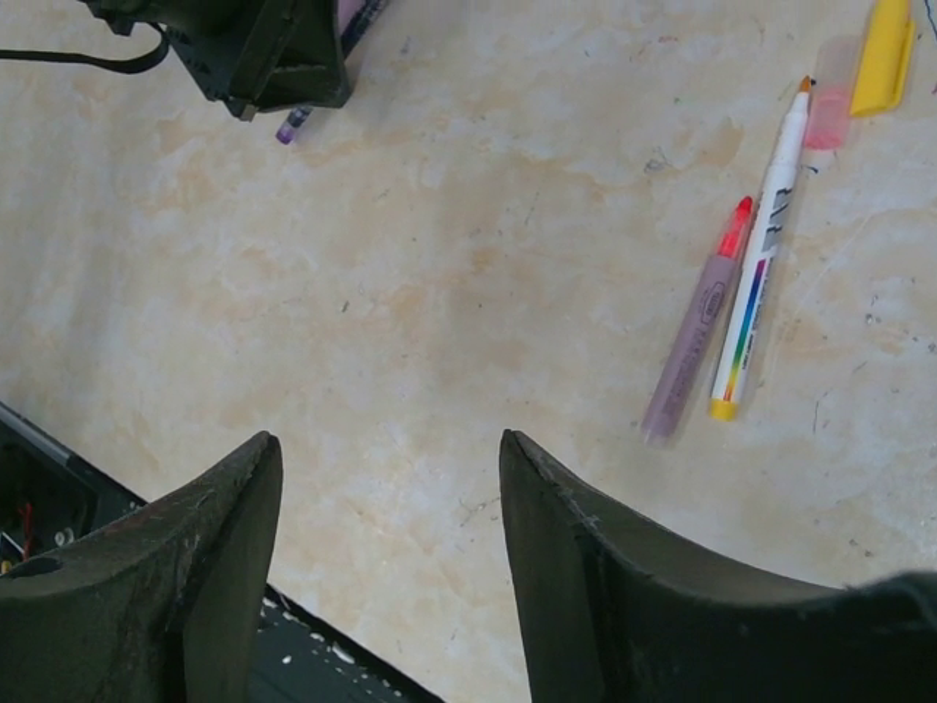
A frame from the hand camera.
Carrying the pink cap at (839, 50) to the pinkish-red pen at (668, 403) means a horizontal move to the left in the frame.
Since the yellow pen cap at (883, 94) won't move, the pinkish-red pen at (668, 403) must go to the right in the image to meet it.
From the white plastic pen at (784, 167), the jaws are off to the left as seen in the photo.
